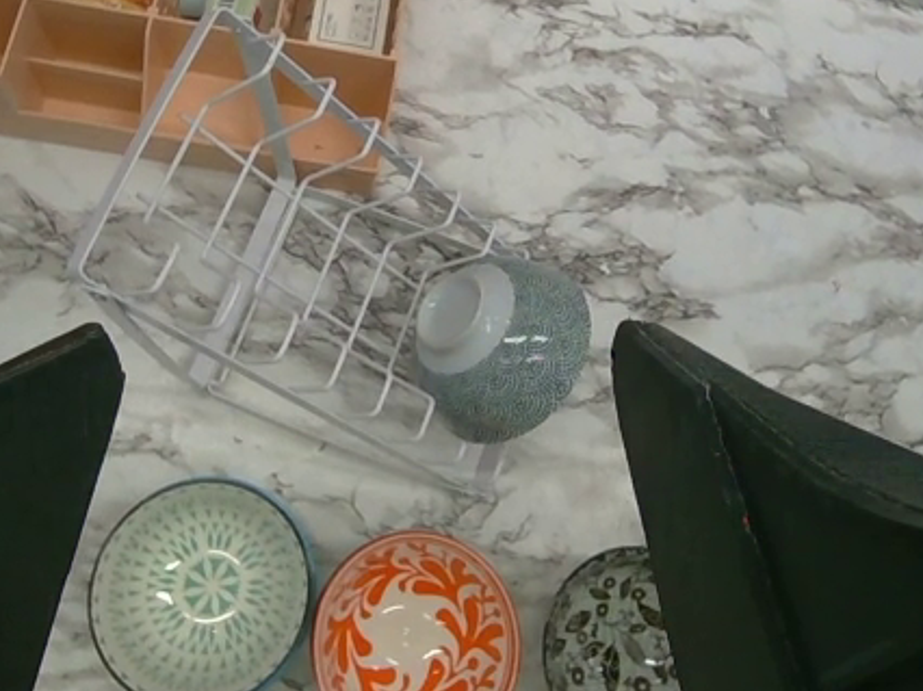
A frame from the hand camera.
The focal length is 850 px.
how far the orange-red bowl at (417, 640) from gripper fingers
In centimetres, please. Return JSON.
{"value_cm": 41.0}

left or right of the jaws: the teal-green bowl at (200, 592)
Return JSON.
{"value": "left"}

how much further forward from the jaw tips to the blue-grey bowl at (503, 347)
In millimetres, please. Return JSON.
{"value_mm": 165}

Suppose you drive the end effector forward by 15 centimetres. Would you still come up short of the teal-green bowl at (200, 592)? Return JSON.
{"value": false}

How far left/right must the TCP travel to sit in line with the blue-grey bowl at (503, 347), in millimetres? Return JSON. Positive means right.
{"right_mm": 61}

